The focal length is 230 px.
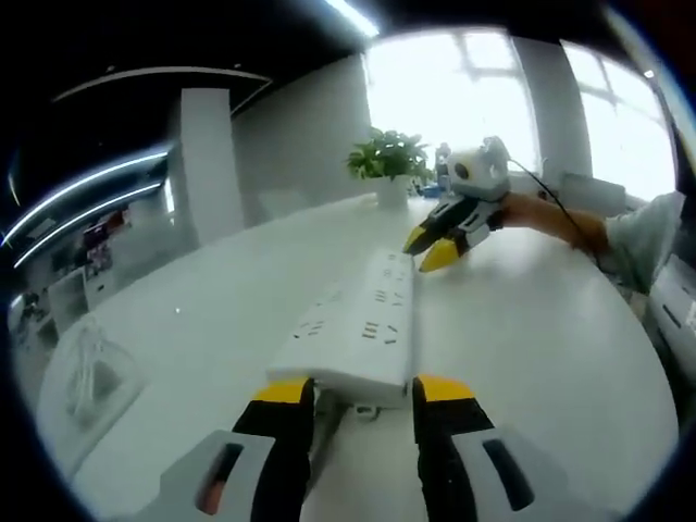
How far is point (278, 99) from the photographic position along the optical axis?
7.053 ft

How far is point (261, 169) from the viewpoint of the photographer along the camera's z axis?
2662mm

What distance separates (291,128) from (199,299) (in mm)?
2723

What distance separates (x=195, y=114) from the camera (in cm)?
153.2

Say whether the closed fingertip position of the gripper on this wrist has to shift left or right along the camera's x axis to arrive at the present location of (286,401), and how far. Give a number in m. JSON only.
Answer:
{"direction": "left", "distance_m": 0.026}

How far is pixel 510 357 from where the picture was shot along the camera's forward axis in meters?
0.134

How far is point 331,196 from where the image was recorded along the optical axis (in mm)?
2497

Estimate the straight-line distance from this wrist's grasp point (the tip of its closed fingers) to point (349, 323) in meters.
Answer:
0.034

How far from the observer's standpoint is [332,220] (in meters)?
0.778

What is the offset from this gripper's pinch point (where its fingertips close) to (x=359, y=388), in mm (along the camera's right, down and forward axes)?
(4, 10, -11)

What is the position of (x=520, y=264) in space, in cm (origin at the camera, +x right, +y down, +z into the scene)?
(23.4, -1.6, 26.8)

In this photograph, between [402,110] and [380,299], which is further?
[402,110]

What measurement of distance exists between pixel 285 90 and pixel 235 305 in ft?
9.971

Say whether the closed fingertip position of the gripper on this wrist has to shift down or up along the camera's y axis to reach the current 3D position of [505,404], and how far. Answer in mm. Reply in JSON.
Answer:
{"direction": "down", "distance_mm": 27}

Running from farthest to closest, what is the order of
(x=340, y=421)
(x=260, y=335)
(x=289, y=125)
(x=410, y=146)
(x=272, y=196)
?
(x=289, y=125) > (x=272, y=196) > (x=410, y=146) > (x=260, y=335) > (x=340, y=421)

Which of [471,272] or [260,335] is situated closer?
[260,335]

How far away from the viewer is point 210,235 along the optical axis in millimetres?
2059

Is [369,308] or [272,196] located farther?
[272,196]

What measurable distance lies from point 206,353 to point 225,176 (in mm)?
2596

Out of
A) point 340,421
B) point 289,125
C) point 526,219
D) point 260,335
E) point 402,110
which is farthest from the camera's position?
point 289,125

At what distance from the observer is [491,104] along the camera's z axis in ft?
4.898

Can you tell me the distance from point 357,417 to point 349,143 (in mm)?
2511

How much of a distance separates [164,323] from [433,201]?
3.401ft

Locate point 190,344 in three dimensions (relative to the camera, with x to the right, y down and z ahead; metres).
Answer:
(-0.180, 0.074, 0.195)

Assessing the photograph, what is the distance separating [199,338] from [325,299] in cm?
15.6

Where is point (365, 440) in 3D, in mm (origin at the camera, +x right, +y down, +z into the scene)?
(5, 89, 101)

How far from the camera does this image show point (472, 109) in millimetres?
1592
